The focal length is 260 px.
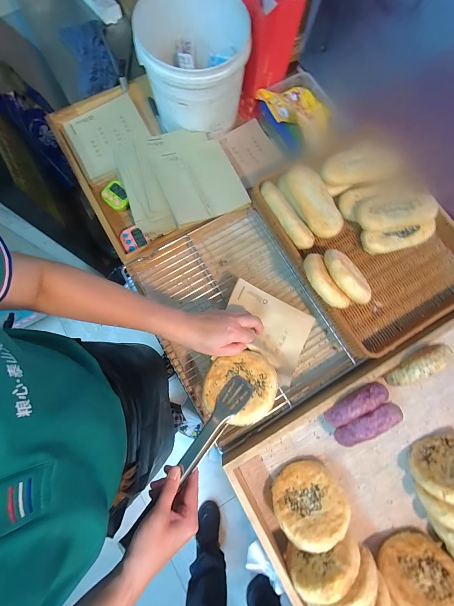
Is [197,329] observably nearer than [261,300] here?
Yes

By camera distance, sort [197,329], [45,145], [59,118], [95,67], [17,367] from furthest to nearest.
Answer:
[45,145] > [95,67] > [59,118] > [197,329] > [17,367]

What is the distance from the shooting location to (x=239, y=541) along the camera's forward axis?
1.137m

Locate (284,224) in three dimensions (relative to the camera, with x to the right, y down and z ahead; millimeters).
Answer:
(108, -147, 488)

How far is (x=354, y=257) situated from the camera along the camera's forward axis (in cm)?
53.2

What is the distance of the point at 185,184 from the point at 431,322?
54.4cm

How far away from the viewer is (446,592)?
39.0 centimetres

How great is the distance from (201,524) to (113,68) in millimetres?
1630

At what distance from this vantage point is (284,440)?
1.654 ft

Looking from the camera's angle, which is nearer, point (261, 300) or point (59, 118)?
point (261, 300)

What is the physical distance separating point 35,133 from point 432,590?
66.04 inches

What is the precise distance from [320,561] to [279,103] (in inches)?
33.71

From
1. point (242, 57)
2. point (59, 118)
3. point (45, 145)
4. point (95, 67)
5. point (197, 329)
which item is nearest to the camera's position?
point (197, 329)

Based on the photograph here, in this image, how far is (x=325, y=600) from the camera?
1.203ft

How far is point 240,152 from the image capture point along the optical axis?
2.050 ft

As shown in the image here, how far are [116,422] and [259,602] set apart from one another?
1285 mm

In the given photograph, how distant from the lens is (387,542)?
1.502 feet

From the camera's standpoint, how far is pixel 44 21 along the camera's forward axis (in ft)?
2.795

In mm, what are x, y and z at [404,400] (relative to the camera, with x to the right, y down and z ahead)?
(355, 194, 519)

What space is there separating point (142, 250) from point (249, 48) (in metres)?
0.411

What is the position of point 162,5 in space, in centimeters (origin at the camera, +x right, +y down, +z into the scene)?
(-12.6, -58.5, 51.2)

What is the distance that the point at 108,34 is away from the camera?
2.443 ft

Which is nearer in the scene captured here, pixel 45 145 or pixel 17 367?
pixel 17 367
